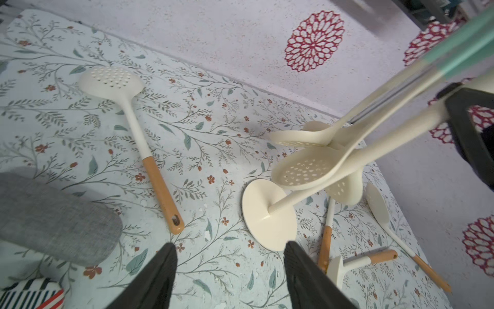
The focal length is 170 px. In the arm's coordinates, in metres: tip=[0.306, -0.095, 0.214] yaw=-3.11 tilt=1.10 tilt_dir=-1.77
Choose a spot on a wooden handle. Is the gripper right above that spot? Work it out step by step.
Wooden handle: pixel (160, 184)
Spot straight below the gripper: (176, 266)
Error right in the picture ≈ -0.047 m
Error up in the picture ≈ 0.104 m
Picture right, in the arm's axes = (cos(yaw), sin(yaw)) = (cos(-3.11), sin(-3.11)) = (-1.000, -0.032)
Picture up, in the arm's axes = (-sin(yaw), cos(yaw)) = (0.032, -1.000)
Move = error right × picture right + error up × picture up = -0.047 × (-1.000, -0.032) + 0.104 × (0.032, -1.000) = (0.050, -0.102) m
New position = tip + move = (0.306, -0.095) + (0.050, -0.102) = (0.356, -0.197) m
Distance to move = √(0.050² + (-0.102)²) = 0.114 m
Lined up (within 0.02 m)? 0.114 ≥ 0.02, so no
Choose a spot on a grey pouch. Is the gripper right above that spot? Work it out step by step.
Grey pouch: pixel (53, 214)
Spot straight below the gripper: (176, 266)
Error right in the picture ≈ -0.154 m
Error up in the picture ≈ 0.046 m
Picture right, in the arm's axes = (cos(yaw), sin(yaw)) = (cos(-3.11), sin(-3.11)) = (-1.000, -0.032)
Picture up, in the arm's axes = (-sin(yaw), cos(yaw)) = (0.032, -1.000)
Move = error right × picture right + error up × picture up = -0.154 × (-1.000, -0.032) + 0.046 × (0.032, -1.000) = (0.155, -0.041) m
New position = tip + move = (0.306, -0.095) + (0.155, -0.041) = (0.461, -0.136) m
Distance to move = √(0.155² + (-0.041)²) = 0.160 m
Lined up (within 0.02 m)? 0.160 ≥ 0.02, so no
